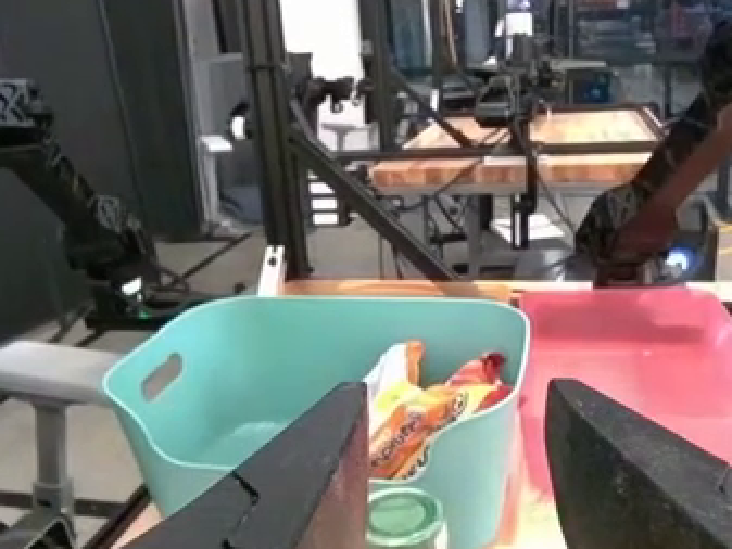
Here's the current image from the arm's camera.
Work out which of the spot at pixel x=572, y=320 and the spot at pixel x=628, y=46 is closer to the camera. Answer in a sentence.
The closer one is the spot at pixel x=572, y=320.
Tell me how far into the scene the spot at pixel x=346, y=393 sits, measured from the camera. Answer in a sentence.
It's about 10.2cm away.
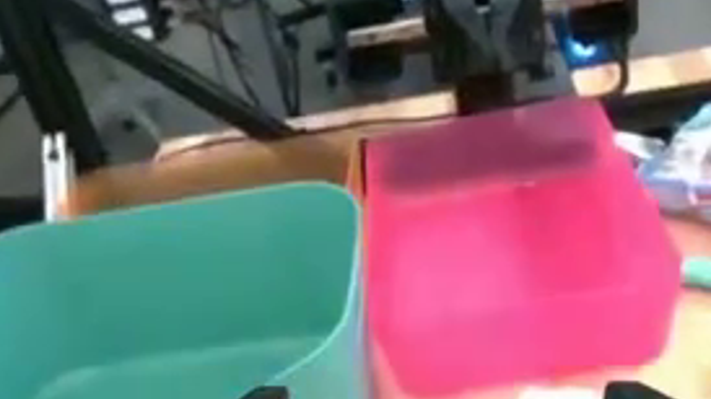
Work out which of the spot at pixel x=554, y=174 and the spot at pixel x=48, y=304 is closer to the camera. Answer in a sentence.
The closer one is the spot at pixel x=48, y=304.
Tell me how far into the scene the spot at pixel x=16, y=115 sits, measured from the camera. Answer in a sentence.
It's about 343.8cm away.
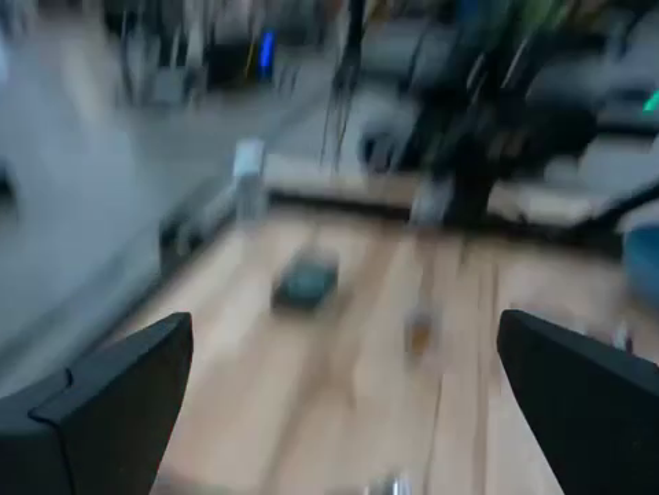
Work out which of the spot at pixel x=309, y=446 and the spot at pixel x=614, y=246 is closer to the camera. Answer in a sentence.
The closer one is the spot at pixel x=309, y=446.
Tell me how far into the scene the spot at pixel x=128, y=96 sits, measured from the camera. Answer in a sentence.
It's about 446.2cm away.
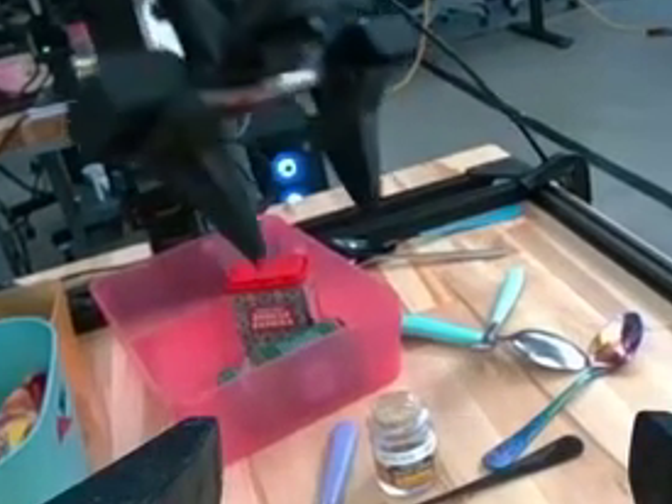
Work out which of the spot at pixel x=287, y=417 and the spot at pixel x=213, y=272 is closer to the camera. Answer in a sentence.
The closer one is the spot at pixel x=287, y=417.
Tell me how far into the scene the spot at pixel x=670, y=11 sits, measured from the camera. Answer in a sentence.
It's about 468.9cm away.
